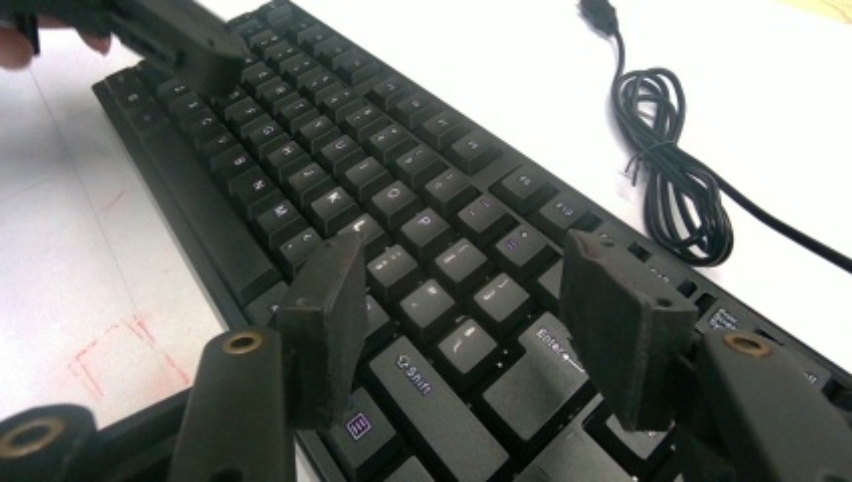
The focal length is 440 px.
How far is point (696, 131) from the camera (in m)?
0.208
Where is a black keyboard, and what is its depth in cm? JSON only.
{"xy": [314, 155], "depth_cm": 19.0}
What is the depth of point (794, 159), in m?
0.194
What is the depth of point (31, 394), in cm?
15.2
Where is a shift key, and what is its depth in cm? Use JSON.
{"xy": [465, 456], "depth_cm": 11.3}
